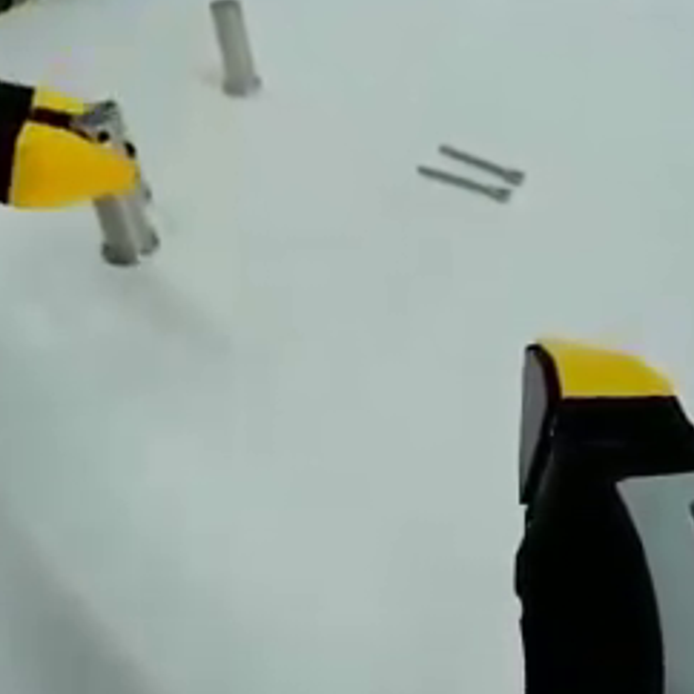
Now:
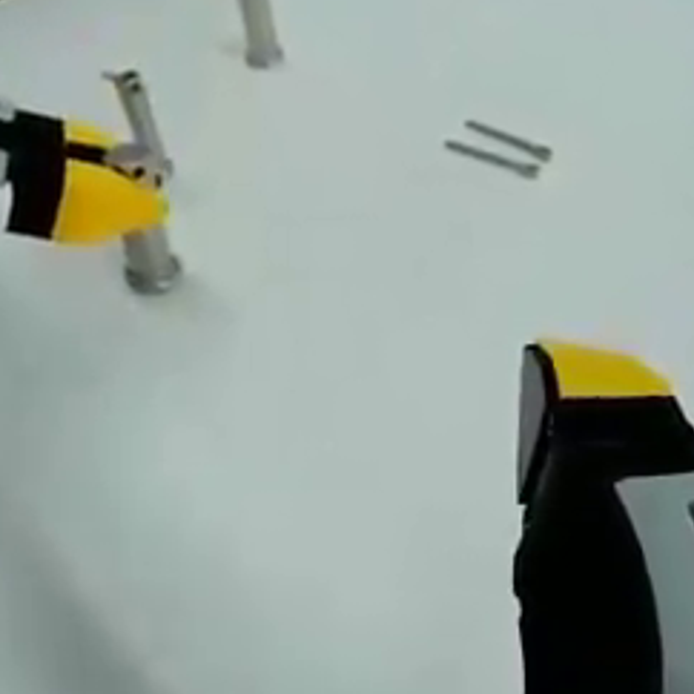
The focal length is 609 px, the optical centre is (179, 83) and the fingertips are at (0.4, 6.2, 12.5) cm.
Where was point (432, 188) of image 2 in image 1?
[408, 212]
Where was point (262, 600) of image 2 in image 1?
[249, 606]
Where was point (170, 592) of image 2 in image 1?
[157, 596]
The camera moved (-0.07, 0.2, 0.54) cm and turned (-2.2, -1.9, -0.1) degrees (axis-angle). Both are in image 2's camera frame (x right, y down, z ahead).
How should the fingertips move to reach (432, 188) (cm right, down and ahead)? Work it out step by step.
Same point in image 1: (408, 212)
Lens distortion: too large to triangulate
Depth ≈ 26.9 cm
Right of the camera ≈ 12.0 cm
Down from the camera ≈ 5.0 cm
Offset = (right, down, depth) - fingertips = (12.0, 5.0, 26.9) - (0.4, 6.2, 12.5) = (11.6, -1.2, 14.4) cm
Would the fingertips close on that exact spot? no
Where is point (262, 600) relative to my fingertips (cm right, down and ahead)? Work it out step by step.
Same point in image 1: (249, 606)
Lens distortion: too large to triangulate
Depth ≈ 13.3 cm
Right of the camera ≈ 2.5 cm
Down from the camera ≈ 15.7 cm
Offset = (right, down, depth) - fingertips = (2.5, 15.7, 13.3) - (0.4, 6.2, 12.5) = (2.1, 9.5, 0.8) cm
Would the fingertips close on that exact spot? no
